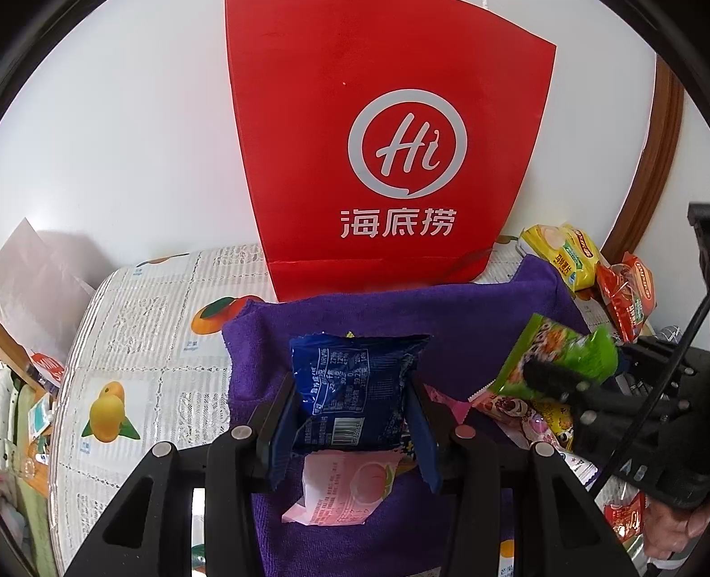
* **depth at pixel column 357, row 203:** 20 centimetres
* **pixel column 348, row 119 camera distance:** 15 centimetres
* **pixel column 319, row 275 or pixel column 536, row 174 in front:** pixel column 319, row 275
